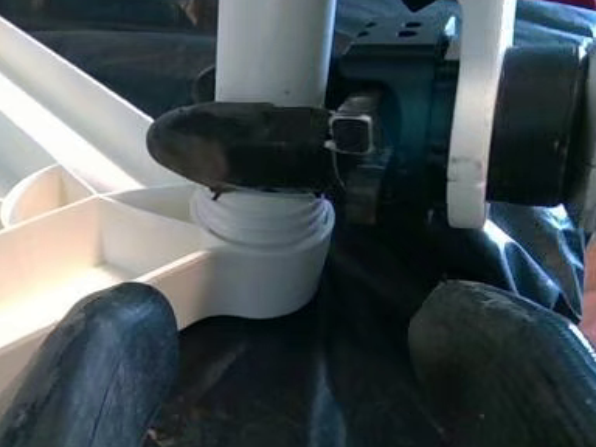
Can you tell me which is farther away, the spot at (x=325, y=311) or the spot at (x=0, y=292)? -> spot at (x=325, y=311)
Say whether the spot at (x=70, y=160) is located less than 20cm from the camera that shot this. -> no
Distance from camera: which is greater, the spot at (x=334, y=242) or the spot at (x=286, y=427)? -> spot at (x=334, y=242)
